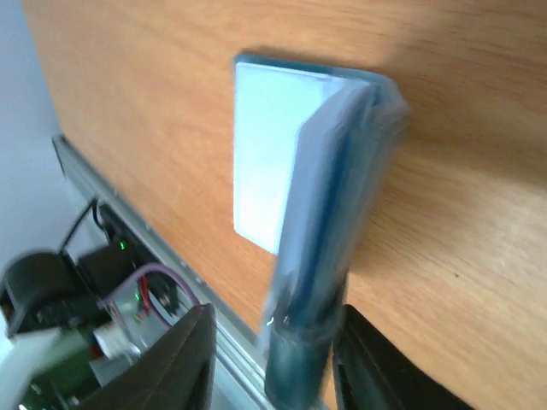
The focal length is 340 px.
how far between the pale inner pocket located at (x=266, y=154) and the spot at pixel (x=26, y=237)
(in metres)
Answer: about 0.687 metres
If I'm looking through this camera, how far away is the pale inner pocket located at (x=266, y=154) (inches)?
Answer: about 7.1 inches
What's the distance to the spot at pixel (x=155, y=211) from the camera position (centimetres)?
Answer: about 35.2 centimetres
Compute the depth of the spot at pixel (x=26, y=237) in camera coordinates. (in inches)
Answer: about 25.9 inches
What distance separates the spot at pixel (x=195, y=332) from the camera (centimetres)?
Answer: about 7.3 centimetres
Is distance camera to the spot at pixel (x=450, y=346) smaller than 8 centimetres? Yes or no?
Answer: no
